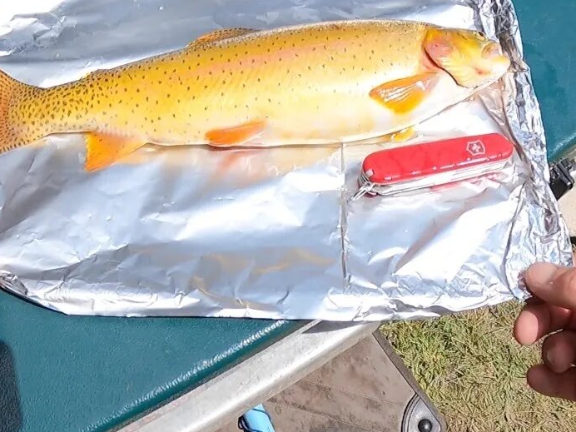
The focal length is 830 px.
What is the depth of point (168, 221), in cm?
48.3
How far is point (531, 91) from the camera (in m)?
0.519
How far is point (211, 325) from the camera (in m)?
0.468
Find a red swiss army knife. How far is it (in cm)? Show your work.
Pixel: (433, 164)
Edges: (360, 179), (512, 146)
Apparent size = sqrt((512 - 360)^2 + (179 - 146)^2) = 156 px
True size: about 9.0 cm
Depth = focal length * true size / apparent size = 830 * 9.0 / 156 = 47.9 cm
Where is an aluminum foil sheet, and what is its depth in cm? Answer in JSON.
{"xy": [227, 195], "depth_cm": 49.3}
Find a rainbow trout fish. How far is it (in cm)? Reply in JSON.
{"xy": [238, 89], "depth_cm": 50.1}
